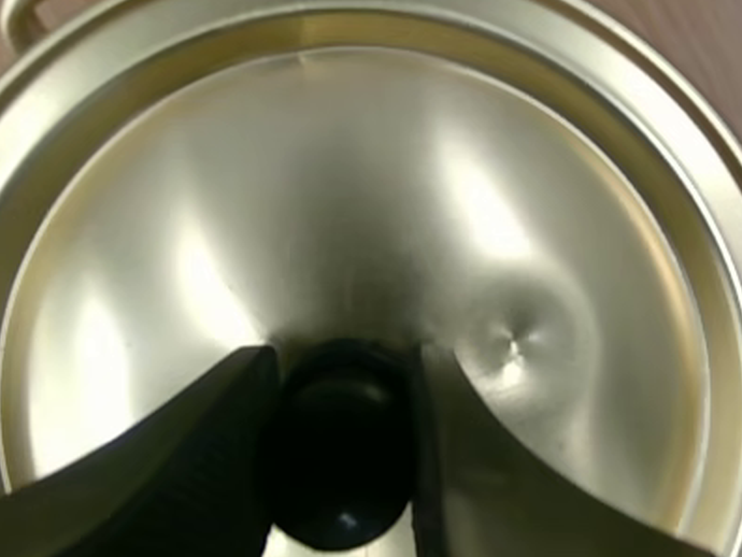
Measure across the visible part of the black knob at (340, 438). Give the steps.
Real size ~ 3.3 cm
Edges: (340, 342), (340, 550)
Size in the image = 550 - 342 = 208 px
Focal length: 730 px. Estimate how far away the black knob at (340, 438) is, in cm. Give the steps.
Depth = focal length * real size / size in the image = 730 * 3.3 / 208 = 11.6 cm
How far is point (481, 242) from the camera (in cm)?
14.6
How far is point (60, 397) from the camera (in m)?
0.145
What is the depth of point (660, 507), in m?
0.142
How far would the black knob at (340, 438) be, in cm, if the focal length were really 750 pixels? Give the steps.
Depth = focal length * real size / size in the image = 750 * 3.3 / 208 = 11.9 cm
